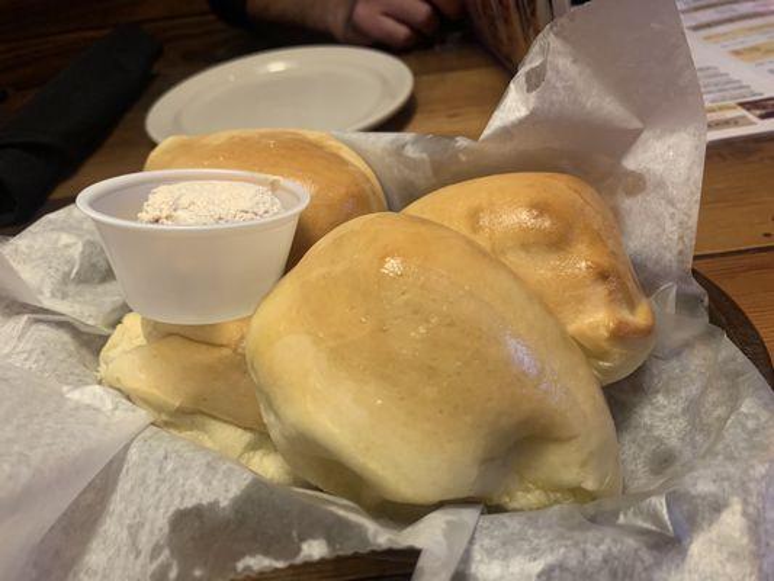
Could you estimate how far the white ceramic plate at (285,93) is from the camera?
Answer:
71.4 cm from the camera.
Could you estimate how far the white plastic cup at (192,252) is from the camera?
Answer:
36.1 cm from the camera.
Could you estimate how far the whipped butter spread at (208,204) is from the camera?
Answer:
37.3 cm from the camera.
Could you estimate how far the bread roll at (426,374) is from the camera?
Answer:
32.8 cm from the camera.
Could you estimate how far the surface at (545,360) is from the camera?
Answer:
33.3 cm from the camera.
Could you estimate how far the surface at (478,359) is from the camera?
Answer:
32.7 cm from the camera.
Is the distance from the camera to the surface at (568,302) smaller than the distance from the camera to the surface at (478,93)? True or false?
Answer:
true
